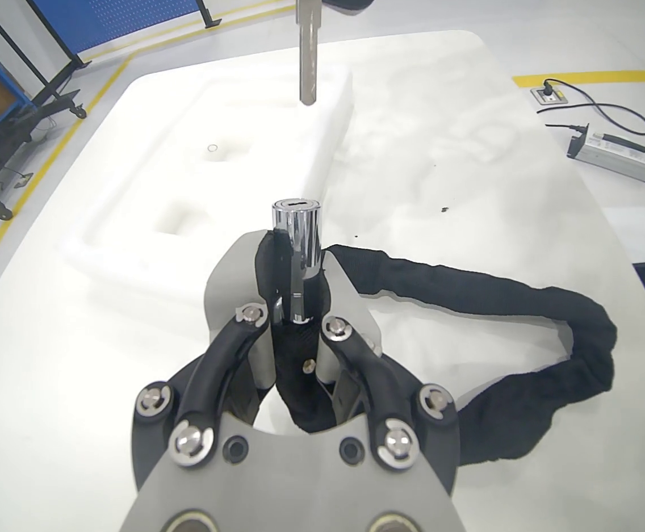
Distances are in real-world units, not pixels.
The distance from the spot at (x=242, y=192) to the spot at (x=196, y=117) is 152 mm.
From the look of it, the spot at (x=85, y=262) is 200 mm from the camera.
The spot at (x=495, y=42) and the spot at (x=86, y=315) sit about 2041 mm from each other.
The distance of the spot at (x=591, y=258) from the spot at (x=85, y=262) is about 396 mm.
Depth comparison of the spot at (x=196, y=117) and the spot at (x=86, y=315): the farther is the spot at (x=196, y=117).
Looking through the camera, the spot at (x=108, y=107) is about 1782 mm away.
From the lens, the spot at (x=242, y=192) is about 231 mm away.
